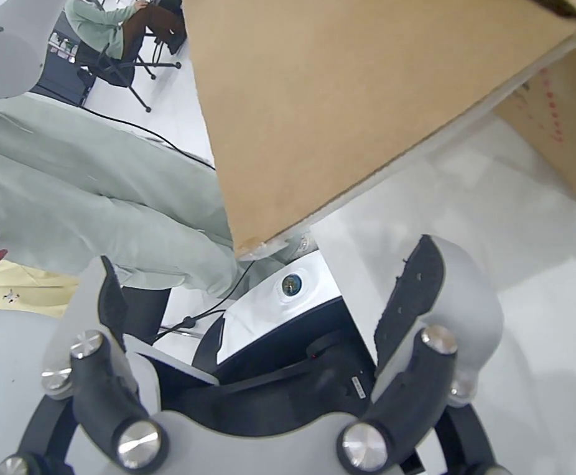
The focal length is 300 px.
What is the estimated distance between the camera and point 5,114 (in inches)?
17.15

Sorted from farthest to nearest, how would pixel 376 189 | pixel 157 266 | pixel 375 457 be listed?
pixel 157 266 → pixel 376 189 → pixel 375 457

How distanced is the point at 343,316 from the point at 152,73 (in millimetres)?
3236

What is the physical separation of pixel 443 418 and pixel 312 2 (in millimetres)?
167

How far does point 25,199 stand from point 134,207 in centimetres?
18.6

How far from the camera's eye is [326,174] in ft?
0.331

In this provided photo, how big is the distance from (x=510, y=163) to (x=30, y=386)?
40.8 centimetres

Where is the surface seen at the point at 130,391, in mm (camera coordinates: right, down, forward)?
(-40, 38, 69)

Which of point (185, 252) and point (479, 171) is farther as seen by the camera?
point (185, 252)

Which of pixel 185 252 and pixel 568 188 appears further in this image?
pixel 185 252

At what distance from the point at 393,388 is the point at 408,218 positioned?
21.1cm

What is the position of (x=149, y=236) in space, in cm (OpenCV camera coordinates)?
(-30.5, -0.2, 62.3)

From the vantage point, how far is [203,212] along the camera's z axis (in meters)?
0.732

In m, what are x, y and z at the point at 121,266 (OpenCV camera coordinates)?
(-0.365, 0.063, 0.614)

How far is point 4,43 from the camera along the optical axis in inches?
11.63

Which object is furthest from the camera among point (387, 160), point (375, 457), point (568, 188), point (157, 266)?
point (157, 266)

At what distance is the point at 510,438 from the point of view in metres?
0.180

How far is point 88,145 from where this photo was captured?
0.520m

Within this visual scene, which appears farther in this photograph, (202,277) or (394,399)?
(202,277)

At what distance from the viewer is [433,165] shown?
0.254 metres

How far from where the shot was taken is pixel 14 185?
43.8cm

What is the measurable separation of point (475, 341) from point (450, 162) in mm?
206

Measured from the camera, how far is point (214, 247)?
73.3cm
